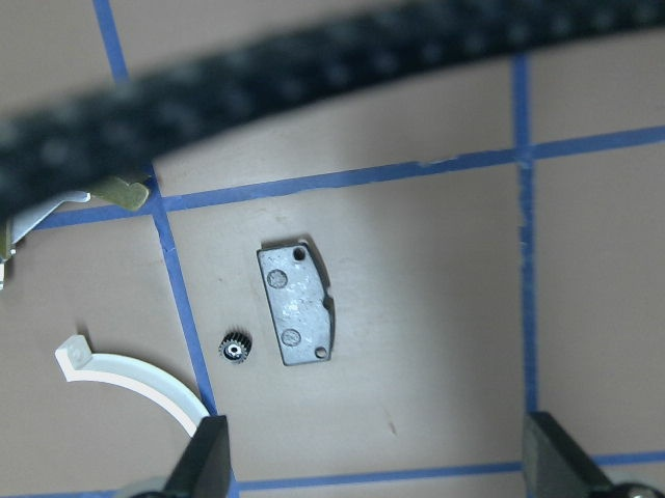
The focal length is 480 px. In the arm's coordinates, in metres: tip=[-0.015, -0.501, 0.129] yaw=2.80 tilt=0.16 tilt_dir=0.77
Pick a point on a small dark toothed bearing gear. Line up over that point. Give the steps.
Small dark toothed bearing gear: at (236, 344)
Spot straight below the gripper: (372, 269)
Offset right in the picture ≈ -0.098 m
Offset up in the picture ≈ -0.056 m
Picture right, in the arm's axes = (cos(yaw), sin(yaw)) = (cos(2.80), sin(2.80)) = (-0.942, 0.335)
Picture up, in the arm's axes = (-sin(yaw), cos(yaw)) = (-0.335, -0.942)
Move = offset right · picture right + offset up · picture up = -0.098 · (-0.942, 0.335) + (-0.056) · (-0.335, -0.942) = (0.111, 0.020) m
Goal = tip + move = (-0.015, -0.501) + (0.111, 0.020) = (0.096, -0.481) m
Length of the move = √(0.111² + 0.020²) = 0.113 m
Lined up before the move (within 0.02 m)? 0.113 ≥ 0.02, so no
